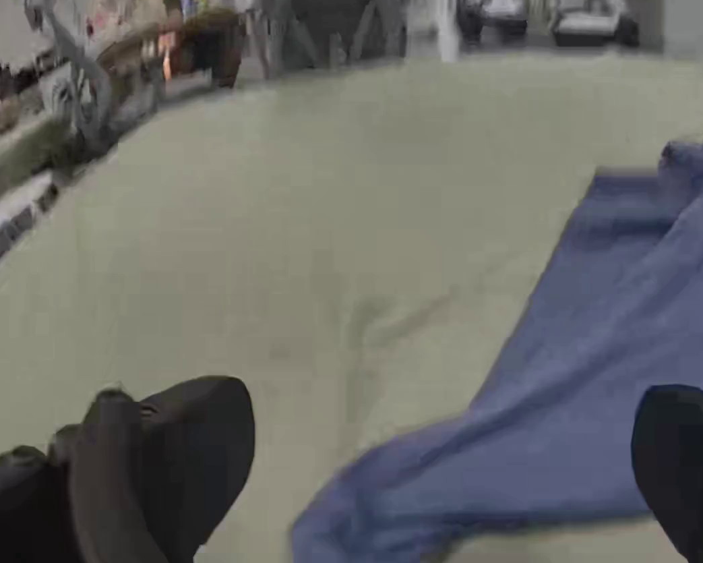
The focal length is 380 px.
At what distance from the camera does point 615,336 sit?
0.670ft

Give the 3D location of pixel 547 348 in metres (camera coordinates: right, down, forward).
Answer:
(0.122, 0.047, 0.223)

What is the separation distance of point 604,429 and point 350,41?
1230 mm

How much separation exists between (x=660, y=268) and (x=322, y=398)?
266 millimetres

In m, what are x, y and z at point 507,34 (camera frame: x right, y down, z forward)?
(1.367, -2.272, 2.800)

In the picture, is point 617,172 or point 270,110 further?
point 270,110

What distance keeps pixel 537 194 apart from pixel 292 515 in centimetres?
35.0

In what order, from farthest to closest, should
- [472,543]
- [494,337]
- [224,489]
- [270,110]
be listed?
[270,110] → [494,337] → [472,543] → [224,489]

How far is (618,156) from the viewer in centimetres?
36.7

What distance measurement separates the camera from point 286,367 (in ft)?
0.90

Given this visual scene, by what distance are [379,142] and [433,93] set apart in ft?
0.73

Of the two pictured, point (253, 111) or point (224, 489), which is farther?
point (253, 111)

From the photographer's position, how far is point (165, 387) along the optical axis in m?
0.28

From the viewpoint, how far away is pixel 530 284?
27.3 cm

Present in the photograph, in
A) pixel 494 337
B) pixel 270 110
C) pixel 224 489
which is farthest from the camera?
pixel 270 110

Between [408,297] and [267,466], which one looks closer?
[267,466]

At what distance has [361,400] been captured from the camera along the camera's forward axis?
0.792ft

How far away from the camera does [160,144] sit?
769 mm

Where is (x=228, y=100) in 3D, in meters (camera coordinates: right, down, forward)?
(-0.342, -0.450, 0.911)

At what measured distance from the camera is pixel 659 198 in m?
0.29

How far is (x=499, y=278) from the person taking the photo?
28.6 cm

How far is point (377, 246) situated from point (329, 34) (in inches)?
39.50

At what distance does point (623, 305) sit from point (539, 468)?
0.13 m
